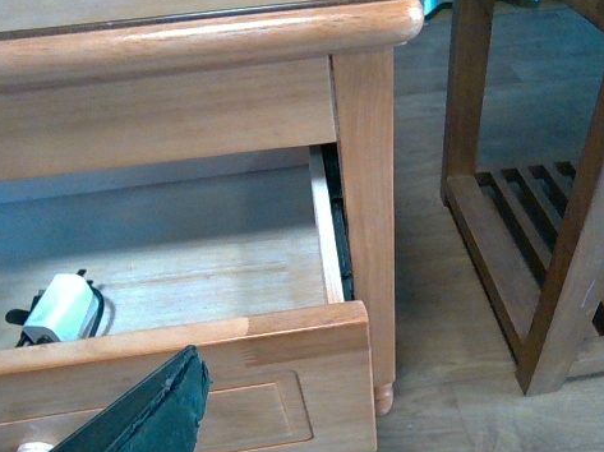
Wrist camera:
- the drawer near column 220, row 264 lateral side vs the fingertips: Left
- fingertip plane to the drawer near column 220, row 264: 10.8 in
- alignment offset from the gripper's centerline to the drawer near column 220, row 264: Left by 4.9 in; down by 6.0 in
